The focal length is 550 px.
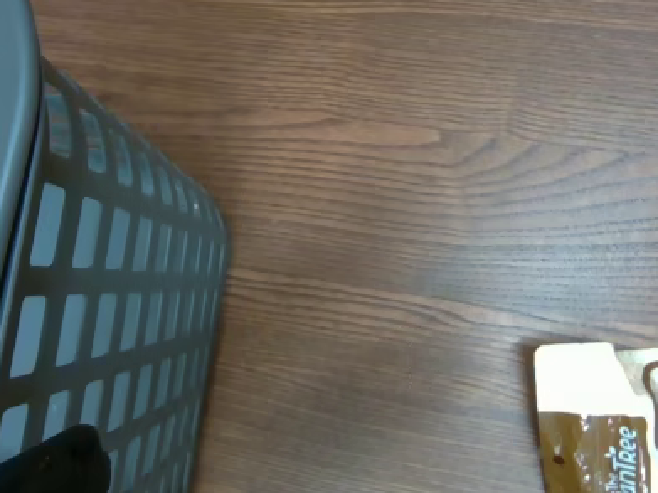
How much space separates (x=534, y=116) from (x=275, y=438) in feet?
0.99

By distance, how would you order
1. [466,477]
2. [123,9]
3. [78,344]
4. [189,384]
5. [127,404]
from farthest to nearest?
[123,9]
[466,477]
[189,384]
[127,404]
[78,344]

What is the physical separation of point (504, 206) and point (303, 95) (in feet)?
0.56

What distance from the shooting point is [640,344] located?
35.9 centimetres

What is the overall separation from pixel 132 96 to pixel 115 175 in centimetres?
25.3

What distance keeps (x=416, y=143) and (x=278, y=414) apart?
0.23 meters

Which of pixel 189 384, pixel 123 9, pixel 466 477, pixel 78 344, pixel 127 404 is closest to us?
pixel 78 344

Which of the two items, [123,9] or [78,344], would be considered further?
[123,9]

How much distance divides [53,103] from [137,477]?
19.3cm

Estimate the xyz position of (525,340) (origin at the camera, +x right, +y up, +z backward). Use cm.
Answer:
(14.0, -6.7, -37.5)

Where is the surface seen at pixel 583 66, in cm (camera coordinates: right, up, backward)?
(18.4, 13.0, -38.3)

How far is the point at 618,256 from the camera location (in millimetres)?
367

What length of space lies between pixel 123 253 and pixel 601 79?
1.111ft

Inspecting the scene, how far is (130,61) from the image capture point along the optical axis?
45.3 centimetres

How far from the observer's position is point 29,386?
0.18 meters

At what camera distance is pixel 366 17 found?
16.48 inches

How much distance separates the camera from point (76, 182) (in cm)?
19.4

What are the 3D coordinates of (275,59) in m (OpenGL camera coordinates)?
(-0.040, 0.143, -0.430)

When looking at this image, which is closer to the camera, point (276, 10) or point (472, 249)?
point (472, 249)

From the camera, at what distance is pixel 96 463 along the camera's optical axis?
0.10 m

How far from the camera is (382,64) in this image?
0.41 m

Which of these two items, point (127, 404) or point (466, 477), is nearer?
point (127, 404)

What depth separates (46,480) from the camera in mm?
82
